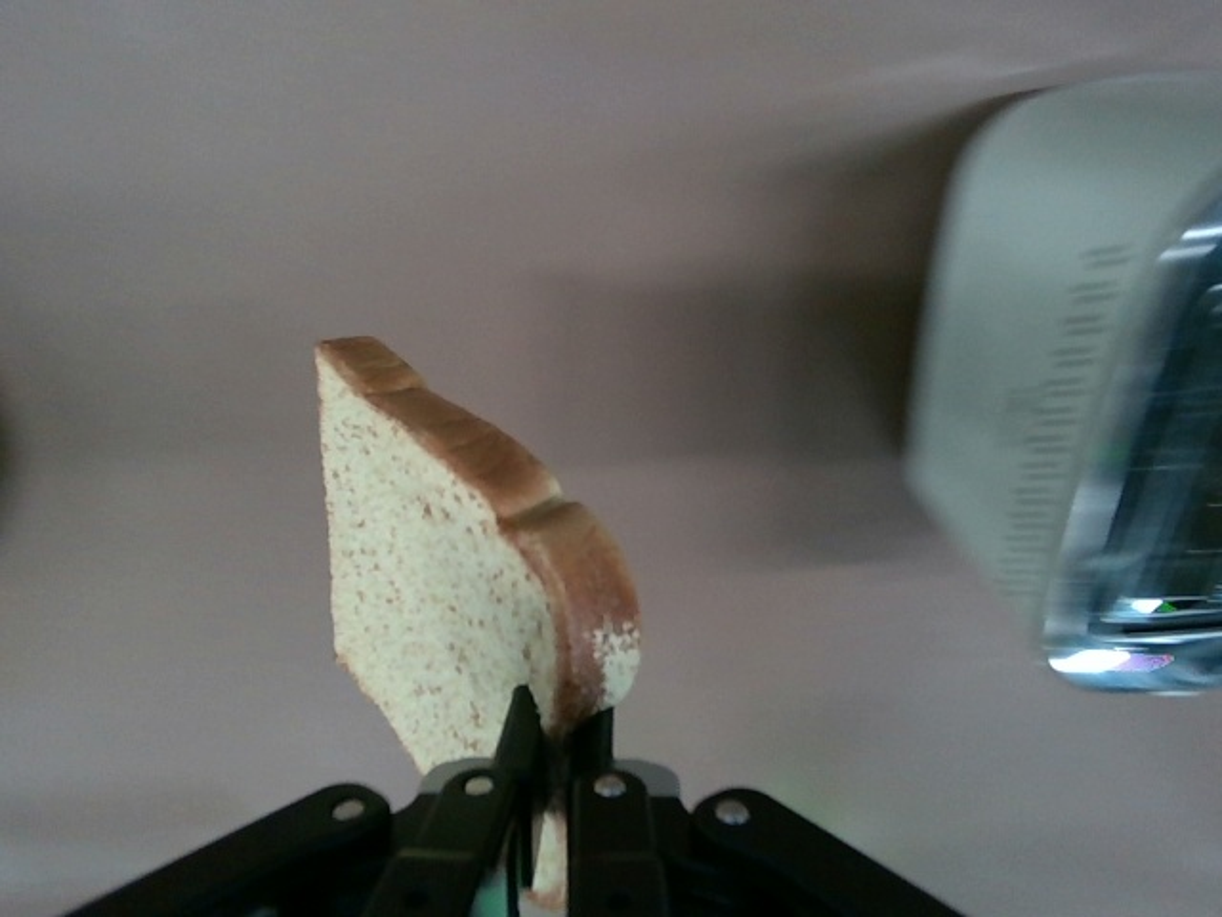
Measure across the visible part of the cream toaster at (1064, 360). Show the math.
Real span ~ 27.1 cm
Edge pixels: (1064, 88), (1064, 679)
Span in pixels = 679 - 88 = 591 px
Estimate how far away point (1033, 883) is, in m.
0.747
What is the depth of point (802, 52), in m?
0.358
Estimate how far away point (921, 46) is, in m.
0.360
